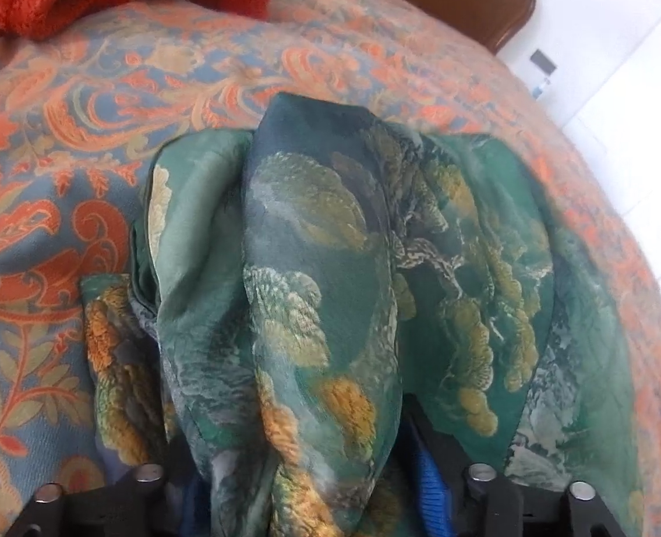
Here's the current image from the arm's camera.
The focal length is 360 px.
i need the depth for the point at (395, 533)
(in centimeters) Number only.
7.1
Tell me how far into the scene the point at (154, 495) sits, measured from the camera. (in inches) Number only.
2.3
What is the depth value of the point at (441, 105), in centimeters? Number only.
39.2
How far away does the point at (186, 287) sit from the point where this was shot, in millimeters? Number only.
81
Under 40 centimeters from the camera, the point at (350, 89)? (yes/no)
Yes
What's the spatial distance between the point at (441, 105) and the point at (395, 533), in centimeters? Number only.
43.2
